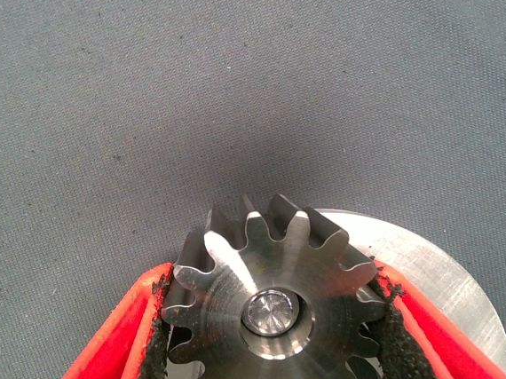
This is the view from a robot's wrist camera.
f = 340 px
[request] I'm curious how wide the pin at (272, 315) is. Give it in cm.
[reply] 1.3 centimetres
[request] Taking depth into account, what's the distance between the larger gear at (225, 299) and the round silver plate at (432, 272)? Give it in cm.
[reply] 7.4 centimetres
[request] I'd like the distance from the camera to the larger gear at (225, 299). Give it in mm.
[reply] 73 millimetres
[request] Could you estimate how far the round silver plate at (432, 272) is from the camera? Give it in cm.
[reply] 10.8 centimetres
